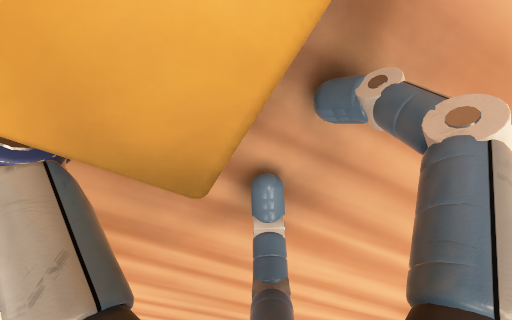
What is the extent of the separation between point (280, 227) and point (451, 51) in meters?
0.11

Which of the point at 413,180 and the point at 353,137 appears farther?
the point at 413,180

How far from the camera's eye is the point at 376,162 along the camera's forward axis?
0.15 metres

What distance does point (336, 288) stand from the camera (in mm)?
257

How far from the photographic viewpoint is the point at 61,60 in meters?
0.04

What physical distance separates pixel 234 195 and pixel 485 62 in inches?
5.37

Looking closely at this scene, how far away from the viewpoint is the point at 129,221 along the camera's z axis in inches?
7.40

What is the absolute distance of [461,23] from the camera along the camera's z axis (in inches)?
4.14

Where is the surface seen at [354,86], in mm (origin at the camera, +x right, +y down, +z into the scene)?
(36, -27, 101)

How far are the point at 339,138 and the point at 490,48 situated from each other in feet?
0.22

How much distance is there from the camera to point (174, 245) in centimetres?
20.8

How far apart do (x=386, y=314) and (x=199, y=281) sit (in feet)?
0.68

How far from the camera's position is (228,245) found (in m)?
0.21

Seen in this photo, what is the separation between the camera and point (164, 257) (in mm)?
220

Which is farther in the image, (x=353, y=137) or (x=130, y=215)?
(x=130, y=215)

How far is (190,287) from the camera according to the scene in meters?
0.26

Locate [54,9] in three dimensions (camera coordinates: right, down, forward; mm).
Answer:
(-29, -22, 40)

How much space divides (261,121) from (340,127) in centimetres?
3.9

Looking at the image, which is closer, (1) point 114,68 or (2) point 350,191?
(1) point 114,68

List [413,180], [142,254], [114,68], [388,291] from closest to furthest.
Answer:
[114,68] → [413,180] → [142,254] → [388,291]

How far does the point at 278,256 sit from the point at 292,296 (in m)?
0.16

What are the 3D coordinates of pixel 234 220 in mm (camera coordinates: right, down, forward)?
(-14, 41, 187)

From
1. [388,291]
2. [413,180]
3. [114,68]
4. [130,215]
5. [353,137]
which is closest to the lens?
[114,68]
